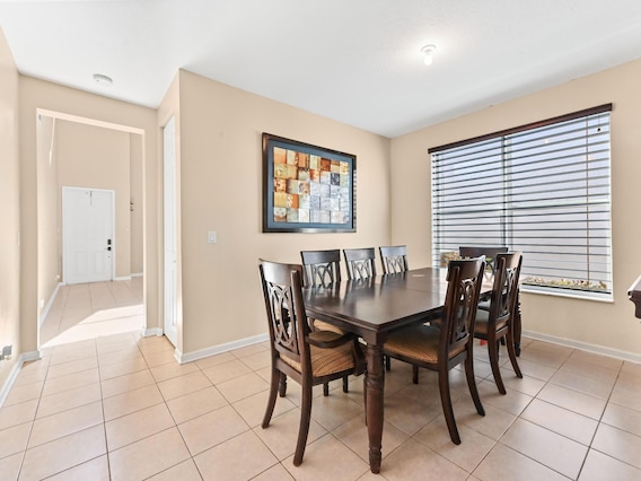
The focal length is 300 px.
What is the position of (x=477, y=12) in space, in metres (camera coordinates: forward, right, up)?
(1.97, 1.06, 1.52)

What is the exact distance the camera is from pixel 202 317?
9.20ft

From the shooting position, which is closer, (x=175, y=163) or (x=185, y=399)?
(x=185, y=399)

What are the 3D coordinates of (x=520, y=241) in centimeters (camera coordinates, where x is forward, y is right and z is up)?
(324, 222, -1)

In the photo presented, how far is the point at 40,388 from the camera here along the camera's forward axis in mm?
2266

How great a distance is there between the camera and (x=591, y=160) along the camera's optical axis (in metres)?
2.76

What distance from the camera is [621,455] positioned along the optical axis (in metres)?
1.50

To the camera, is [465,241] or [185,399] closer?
[185,399]

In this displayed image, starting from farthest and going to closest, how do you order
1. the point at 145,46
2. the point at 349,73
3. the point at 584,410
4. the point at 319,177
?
the point at 319,177, the point at 349,73, the point at 145,46, the point at 584,410

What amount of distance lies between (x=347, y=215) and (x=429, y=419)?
105 inches

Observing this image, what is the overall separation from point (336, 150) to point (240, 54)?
1726 mm

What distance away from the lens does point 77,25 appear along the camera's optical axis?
2.10m

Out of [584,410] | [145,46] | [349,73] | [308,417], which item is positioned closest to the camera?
[308,417]

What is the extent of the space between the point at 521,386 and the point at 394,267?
1.45 m

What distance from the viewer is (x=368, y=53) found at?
244 cm

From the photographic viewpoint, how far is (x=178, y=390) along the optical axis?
2.24 metres

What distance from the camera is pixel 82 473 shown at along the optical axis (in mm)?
1464

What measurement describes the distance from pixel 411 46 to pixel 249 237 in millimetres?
2243

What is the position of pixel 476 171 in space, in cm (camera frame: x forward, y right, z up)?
(360, 192, 85)

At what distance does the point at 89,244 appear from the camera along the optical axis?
6732mm

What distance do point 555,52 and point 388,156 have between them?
2372 mm

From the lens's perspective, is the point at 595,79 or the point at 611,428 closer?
the point at 611,428

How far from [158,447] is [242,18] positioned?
8.92 ft
